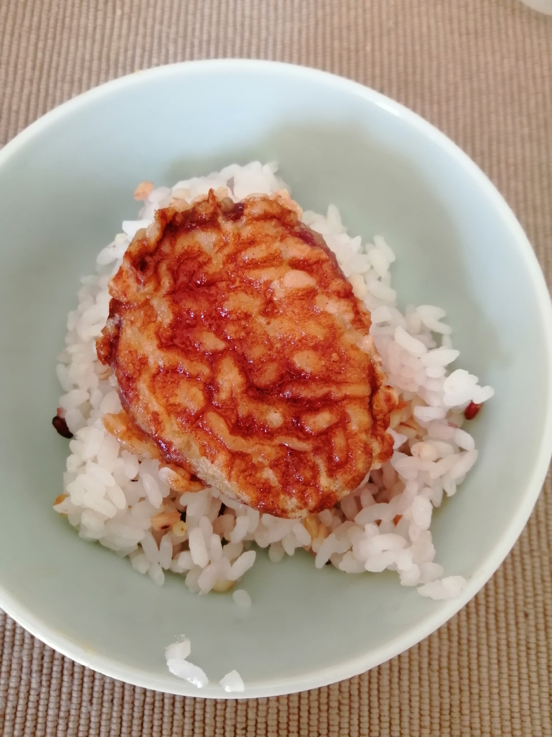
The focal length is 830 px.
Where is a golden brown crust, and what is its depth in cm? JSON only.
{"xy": [247, 354], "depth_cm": 19.4}
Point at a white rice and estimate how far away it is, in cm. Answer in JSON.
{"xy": [231, 533], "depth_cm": 21.1}
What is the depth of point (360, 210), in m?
0.238
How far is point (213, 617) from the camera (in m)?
0.196
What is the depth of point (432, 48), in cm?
28.1
